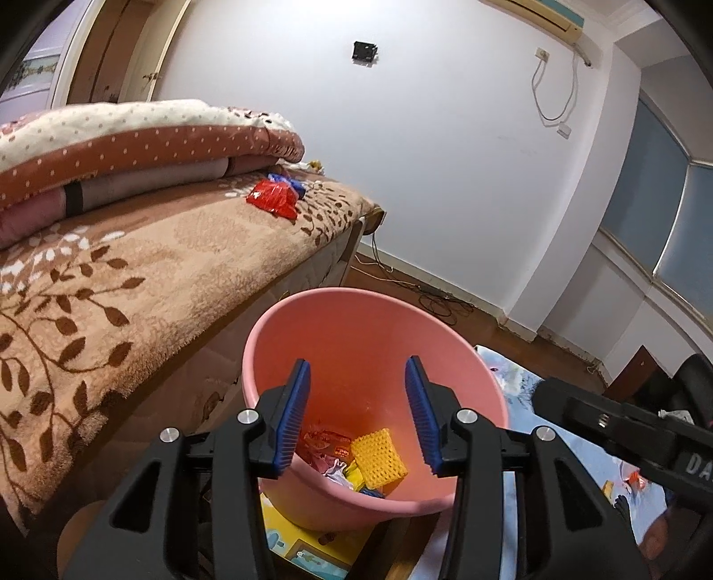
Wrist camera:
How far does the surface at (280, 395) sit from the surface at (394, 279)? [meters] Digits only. 1.54
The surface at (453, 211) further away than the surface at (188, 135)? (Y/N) Y
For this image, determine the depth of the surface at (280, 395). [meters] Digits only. 0.09
